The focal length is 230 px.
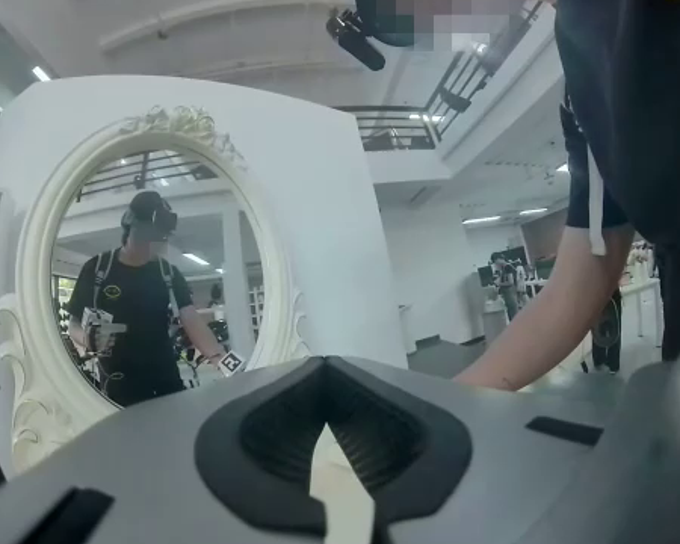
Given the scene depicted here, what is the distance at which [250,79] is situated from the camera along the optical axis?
318.7 centimetres

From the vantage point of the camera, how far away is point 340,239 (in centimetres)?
91.2

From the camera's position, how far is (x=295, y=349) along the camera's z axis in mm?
569

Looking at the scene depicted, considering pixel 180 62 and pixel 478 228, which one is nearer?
pixel 180 62

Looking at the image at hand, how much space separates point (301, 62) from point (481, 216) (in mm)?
4619

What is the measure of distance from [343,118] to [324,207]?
56.0 centimetres

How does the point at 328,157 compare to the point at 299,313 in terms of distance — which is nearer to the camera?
the point at 299,313

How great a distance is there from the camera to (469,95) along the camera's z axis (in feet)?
7.462

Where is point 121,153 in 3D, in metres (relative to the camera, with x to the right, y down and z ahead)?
(-0.418, -0.222, 0.288)

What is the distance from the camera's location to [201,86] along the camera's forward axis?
2.757 ft

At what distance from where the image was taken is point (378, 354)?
0.889 metres

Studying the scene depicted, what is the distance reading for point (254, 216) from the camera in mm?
565

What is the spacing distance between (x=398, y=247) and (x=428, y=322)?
138.9 cm

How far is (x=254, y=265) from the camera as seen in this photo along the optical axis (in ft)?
1.934

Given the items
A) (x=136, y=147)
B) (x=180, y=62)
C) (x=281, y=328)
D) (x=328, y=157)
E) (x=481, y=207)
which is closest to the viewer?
(x=136, y=147)

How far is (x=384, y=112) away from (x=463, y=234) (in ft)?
8.669

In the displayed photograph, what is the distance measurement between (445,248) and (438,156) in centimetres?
164.7

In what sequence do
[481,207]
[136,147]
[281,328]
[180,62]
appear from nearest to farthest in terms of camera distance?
[136,147] < [281,328] < [180,62] < [481,207]

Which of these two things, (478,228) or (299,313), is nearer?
(299,313)

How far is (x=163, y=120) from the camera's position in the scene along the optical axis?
1.080ft

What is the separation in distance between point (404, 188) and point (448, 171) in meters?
0.726

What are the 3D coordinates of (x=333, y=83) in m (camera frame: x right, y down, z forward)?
(-0.053, -3.565, 3.504)

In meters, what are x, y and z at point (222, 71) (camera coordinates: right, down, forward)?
(-2.081, -3.658, 2.912)
